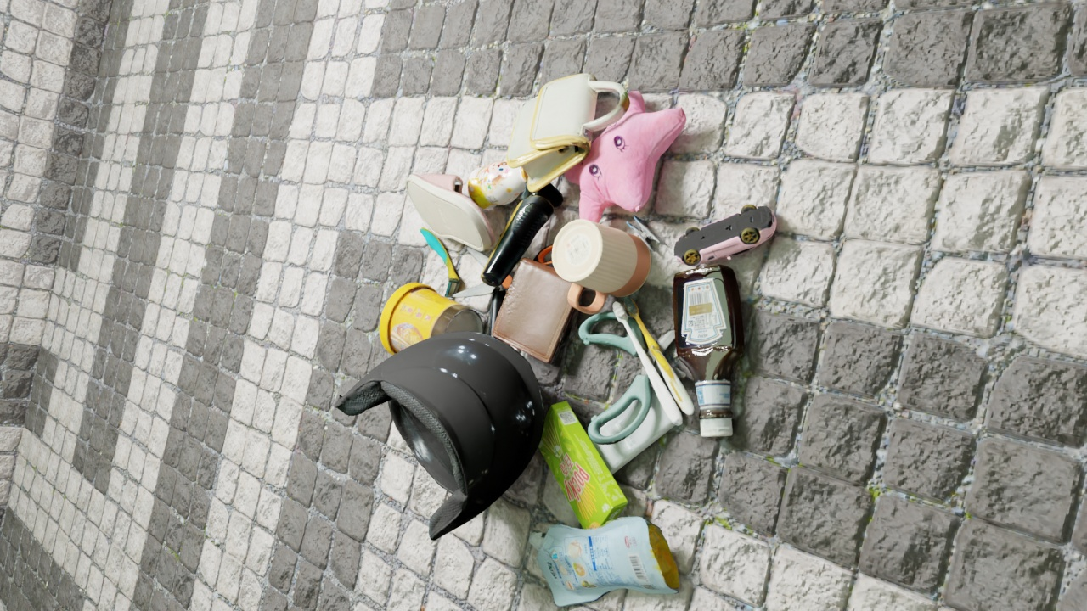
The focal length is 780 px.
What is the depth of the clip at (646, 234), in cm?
99.1
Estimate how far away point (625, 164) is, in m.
0.95
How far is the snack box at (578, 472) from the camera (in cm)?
99.0
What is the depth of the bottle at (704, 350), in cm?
90.1
